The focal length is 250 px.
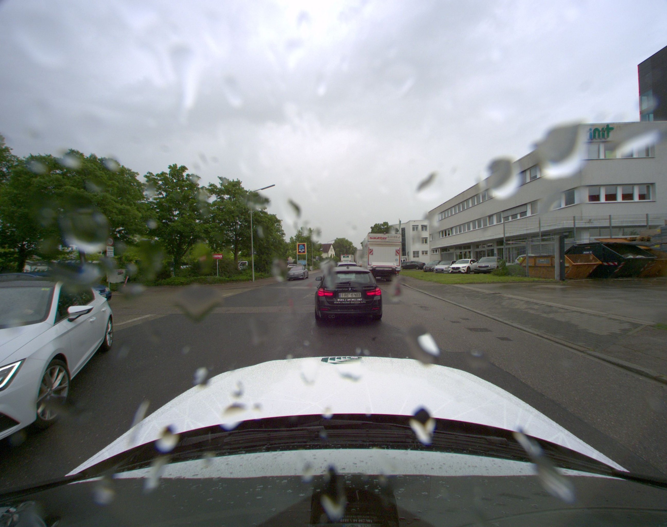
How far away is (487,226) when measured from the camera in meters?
34.8

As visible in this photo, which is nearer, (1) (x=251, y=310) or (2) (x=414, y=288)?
(1) (x=251, y=310)

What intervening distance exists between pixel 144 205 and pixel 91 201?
4.08m

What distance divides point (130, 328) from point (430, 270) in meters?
28.6

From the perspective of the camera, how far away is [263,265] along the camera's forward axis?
95.3 ft

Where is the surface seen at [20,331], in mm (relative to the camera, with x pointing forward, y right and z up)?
(2541, -3232, -694)

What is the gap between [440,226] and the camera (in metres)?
50.6

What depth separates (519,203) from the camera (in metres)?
28.4

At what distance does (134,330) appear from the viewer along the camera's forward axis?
615 centimetres

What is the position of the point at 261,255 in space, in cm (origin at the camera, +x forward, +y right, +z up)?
(2941, -904, 73)

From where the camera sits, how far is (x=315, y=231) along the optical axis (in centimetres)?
6814

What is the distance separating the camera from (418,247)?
2783 inches

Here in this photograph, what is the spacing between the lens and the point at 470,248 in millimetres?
43311

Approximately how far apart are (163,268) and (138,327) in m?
18.7

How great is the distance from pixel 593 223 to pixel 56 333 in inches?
1198

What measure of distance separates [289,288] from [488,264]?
55.1ft

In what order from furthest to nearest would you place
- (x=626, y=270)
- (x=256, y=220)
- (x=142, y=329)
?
(x=256, y=220) > (x=626, y=270) > (x=142, y=329)

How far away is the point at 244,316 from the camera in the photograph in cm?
751

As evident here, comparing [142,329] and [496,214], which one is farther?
[496,214]

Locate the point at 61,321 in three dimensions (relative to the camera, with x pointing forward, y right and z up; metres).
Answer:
(2.91, -3.22, -0.68)

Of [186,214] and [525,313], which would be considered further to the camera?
[186,214]

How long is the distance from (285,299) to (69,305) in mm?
7953

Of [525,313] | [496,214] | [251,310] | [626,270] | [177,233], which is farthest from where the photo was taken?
[496,214]
